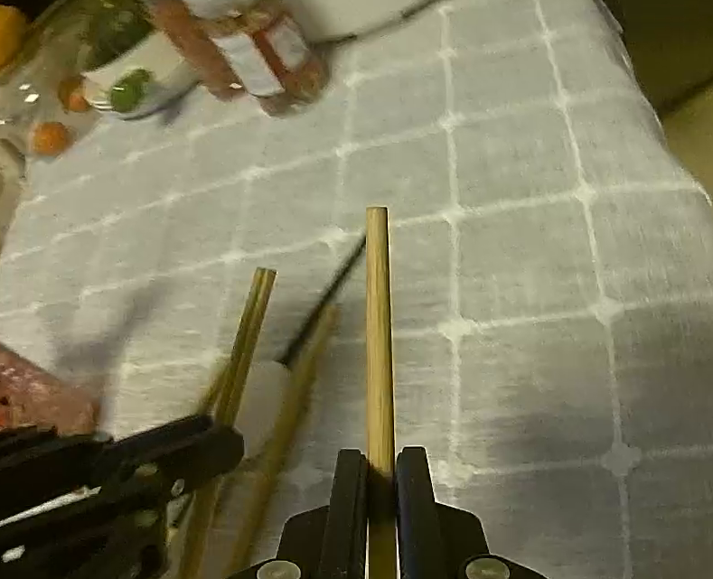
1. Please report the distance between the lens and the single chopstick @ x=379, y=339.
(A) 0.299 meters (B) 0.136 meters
B
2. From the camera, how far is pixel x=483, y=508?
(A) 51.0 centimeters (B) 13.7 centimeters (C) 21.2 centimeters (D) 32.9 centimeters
C
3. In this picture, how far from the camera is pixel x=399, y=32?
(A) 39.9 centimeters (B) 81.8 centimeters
A
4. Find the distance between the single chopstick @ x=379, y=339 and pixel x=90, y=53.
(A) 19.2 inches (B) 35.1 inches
A
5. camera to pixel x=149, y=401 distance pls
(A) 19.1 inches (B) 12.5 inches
B
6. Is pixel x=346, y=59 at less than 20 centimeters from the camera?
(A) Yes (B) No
B
